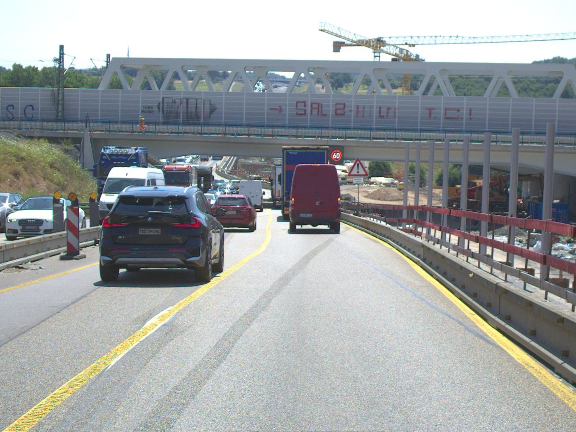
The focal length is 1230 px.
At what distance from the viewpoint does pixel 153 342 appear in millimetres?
12328

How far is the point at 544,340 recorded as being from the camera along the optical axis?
38.7ft

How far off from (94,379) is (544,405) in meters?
3.54

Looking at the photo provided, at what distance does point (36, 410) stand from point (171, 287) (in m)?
10.6

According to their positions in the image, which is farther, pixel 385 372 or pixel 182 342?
pixel 182 342

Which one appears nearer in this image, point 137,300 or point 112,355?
point 112,355

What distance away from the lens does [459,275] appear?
2018 centimetres

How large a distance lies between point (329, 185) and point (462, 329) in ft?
108

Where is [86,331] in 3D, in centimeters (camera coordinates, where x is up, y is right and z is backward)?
(-122, -215, -1319)

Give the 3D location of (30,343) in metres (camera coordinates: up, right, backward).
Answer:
(-1.25, -2.54, -12.23)

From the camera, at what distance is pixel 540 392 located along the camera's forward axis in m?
9.63

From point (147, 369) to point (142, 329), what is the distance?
2.90 meters

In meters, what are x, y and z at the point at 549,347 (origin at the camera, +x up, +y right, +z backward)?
(-1.20, 2.39, -11.29)

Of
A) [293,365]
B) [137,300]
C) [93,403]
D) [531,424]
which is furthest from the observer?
[137,300]

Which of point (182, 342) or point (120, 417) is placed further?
point (182, 342)

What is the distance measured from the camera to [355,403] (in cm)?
898

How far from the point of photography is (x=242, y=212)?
46.9 meters

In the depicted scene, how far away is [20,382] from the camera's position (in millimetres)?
9697

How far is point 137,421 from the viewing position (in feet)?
26.7

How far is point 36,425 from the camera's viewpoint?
7.93m

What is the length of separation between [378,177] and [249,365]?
181ft

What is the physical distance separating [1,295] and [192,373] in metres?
8.24

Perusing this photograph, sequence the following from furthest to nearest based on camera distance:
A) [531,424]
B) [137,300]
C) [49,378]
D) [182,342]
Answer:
[137,300] > [182,342] > [49,378] > [531,424]
